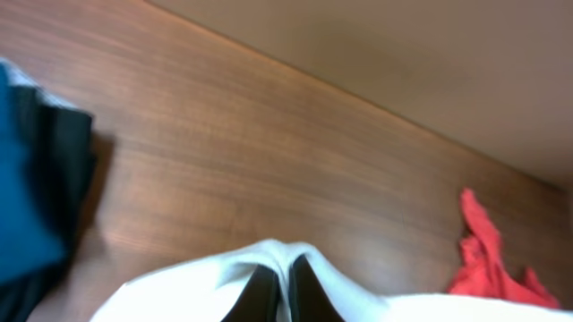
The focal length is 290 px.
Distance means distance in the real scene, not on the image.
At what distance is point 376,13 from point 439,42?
0.112 m

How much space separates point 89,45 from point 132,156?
0.184m

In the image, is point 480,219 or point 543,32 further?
point 480,219

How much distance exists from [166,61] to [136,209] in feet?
0.791

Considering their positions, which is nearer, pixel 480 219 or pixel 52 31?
pixel 52 31

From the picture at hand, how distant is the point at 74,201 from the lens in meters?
0.347

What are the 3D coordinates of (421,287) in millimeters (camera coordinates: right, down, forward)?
(262, 246, 564)

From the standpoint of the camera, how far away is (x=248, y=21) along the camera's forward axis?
0.481m

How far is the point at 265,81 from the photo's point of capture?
0.534 m

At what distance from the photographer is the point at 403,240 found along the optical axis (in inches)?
22.54

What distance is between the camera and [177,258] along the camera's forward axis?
1.365 ft

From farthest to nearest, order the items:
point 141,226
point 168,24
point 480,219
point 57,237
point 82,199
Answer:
point 480,219, point 168,24, point 141,226, point 82,199, point 57,237

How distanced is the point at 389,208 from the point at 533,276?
0.432 m

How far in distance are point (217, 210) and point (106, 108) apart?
8.70 inches

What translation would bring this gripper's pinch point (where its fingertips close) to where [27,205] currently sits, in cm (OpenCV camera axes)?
(-24.9, 0.8, 18.2)

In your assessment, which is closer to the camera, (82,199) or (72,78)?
(82,199)

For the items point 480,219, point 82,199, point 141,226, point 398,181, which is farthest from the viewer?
point 480,219

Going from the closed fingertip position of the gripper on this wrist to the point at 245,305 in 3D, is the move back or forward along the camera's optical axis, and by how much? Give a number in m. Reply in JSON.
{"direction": "back", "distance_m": 0.034}

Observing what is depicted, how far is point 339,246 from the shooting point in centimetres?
51.7

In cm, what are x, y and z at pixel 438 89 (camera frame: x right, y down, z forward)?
(28.5, -13.6, 54.5)

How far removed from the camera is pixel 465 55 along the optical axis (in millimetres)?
457

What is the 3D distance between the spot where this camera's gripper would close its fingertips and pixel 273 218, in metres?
0.393

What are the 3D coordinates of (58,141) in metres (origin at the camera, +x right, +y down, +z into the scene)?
(-0.270, -0.024, 0.339)

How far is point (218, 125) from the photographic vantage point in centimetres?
48.2

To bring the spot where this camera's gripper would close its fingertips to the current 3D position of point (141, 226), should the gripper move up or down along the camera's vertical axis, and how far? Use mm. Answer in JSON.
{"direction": "down", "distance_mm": 58}

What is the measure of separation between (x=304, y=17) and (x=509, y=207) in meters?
0.683

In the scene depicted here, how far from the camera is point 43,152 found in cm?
32.3
